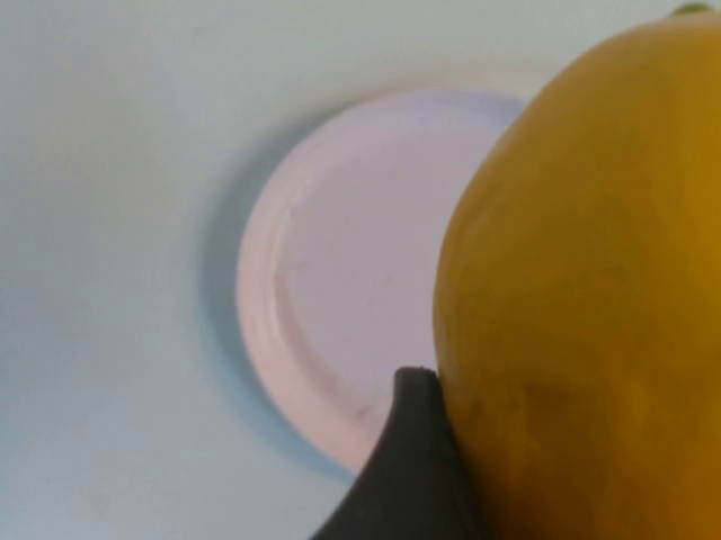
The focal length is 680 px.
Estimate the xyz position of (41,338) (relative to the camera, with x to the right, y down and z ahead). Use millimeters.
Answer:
(-155, 26, 338)

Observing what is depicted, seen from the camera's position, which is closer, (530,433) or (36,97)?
(530,433)

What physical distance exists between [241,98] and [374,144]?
0.07 meters

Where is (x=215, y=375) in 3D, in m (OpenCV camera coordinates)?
(-0.068, 0.043, 0.330)

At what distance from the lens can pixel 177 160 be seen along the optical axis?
327 mm

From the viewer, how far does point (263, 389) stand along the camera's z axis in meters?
0.33

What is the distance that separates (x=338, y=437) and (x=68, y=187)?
0.581 feet

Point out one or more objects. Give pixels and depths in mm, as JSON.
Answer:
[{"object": "mango", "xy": [587, 291], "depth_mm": 78}, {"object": "pink plate", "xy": [327, 291], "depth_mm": 320}]

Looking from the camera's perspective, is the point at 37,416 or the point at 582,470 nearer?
the point at 582,470

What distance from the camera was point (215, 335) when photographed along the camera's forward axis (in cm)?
32.9

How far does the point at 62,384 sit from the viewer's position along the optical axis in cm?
33.9

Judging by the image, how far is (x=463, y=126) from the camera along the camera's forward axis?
310 millimetres

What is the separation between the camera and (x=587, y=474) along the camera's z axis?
0.250ft

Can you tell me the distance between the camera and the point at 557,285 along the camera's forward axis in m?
0.08

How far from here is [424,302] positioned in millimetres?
315

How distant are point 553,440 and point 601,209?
2.7 centimetres

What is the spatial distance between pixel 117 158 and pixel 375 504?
296 millimetres
